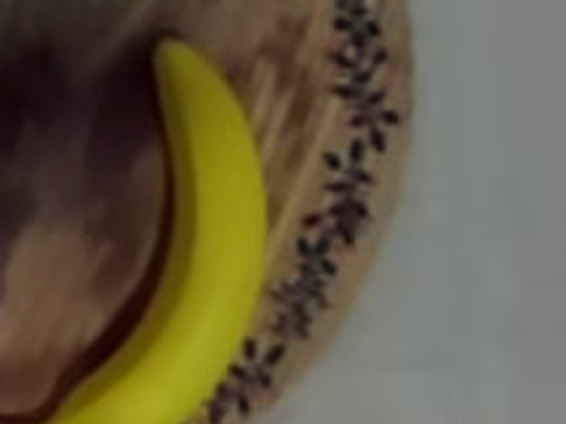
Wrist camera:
In camera coordinates, point (x=113, y=390) has a depth of 12.8 inches.
The straight-line distance between point (x=460, y=180) and point (x=150, y=84) is 5.2 inches.
Along the optical axis, point (x=551, y=222) is offset behind point (x=150, y=84) by 3.2 inches.
